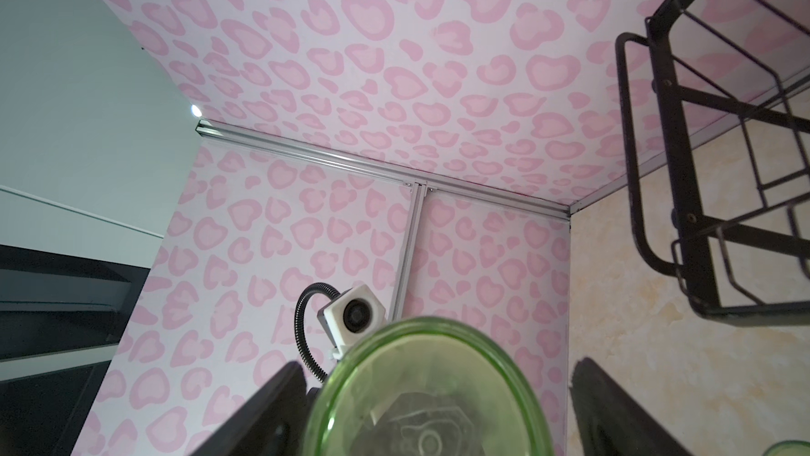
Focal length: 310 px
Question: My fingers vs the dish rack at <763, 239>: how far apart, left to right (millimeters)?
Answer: 196 to the right

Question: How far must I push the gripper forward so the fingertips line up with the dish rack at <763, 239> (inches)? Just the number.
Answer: 3.5

